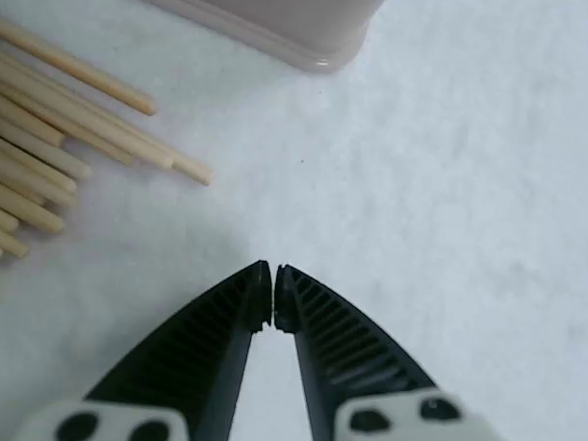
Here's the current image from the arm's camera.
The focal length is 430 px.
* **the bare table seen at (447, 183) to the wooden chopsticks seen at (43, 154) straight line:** 16.3 centimetres
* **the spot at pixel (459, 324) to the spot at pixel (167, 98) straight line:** 15.7 centimetres
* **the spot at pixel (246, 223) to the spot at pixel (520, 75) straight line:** 15.7 centimetres
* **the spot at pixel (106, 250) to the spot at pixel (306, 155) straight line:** 8.5 centimetres
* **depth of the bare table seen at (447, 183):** 19.9 centimetres
